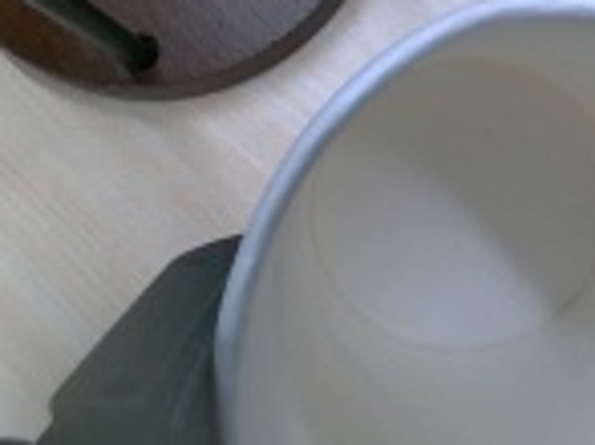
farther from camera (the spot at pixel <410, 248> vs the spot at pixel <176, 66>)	spot at pixel <176, 66>
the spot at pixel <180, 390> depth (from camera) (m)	0.07
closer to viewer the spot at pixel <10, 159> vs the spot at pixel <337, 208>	spot at pixel <337, 208>
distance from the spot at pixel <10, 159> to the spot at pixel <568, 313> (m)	0.14
